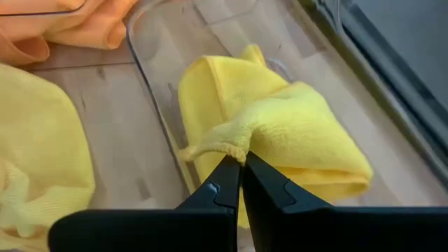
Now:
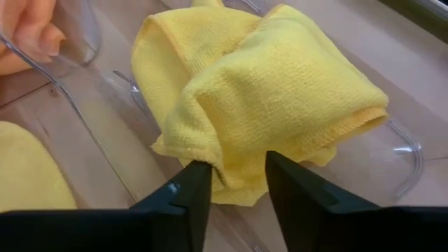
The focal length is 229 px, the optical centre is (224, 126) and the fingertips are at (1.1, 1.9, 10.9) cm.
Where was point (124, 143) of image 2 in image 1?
[153, 139]
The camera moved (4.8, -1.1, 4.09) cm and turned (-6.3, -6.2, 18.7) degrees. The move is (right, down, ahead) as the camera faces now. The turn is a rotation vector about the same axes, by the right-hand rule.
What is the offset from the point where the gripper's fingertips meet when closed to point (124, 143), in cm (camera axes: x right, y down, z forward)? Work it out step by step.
Same point in image 1: (153, 139)
Lens distortion: small
Corrected for the turn = (153, 139) rotated by (6.3, 6.2, -18.7) degrees = (183, 132)
Disparity in x = 183 − 124 = 59 px
Pixels from centre = 183 − 224 = -41 px
Depth = (focal length × move right − pixels from centre × move ahead) ÷ disparity = (229 × 4.8 − (-41) × 4.09) ÷ 59 = (1099.2 − (-167.69)) ÷ 59 = 1266.89 ÷ 59 = 21.5 cm
Right of the camera = (x − centre x) × depth ÷ focal length = (124 − 224) × 21.5 ÷ 229 = -9.4 cm
Down from the camera = (y − centre y) × depth ÷ focal length = (143 − 126) × 21.5 ÷ 229 = 1.6 cm
Offset = (right, down, depth) − fingertips = (-9.4, 1.6, 21.5) − (1.1, 1.9, 10.9) = (-10.5, -0.3, 10.6) cm
Is that point where the fingertips would close? no
